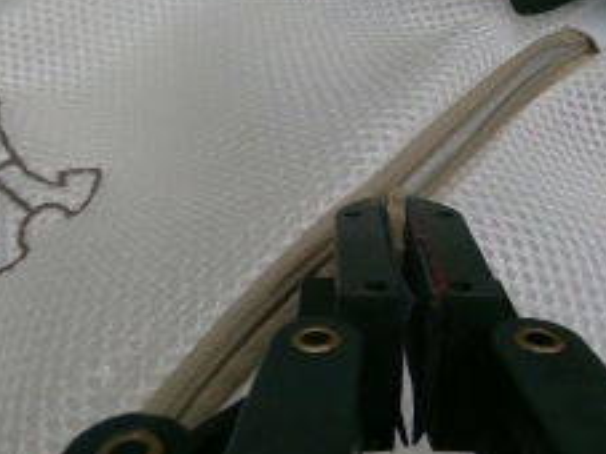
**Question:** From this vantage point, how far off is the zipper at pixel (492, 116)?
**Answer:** 17.4 cm.

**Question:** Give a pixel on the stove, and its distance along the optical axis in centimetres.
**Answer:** I can't answer that: there isn't a stove in the photo.

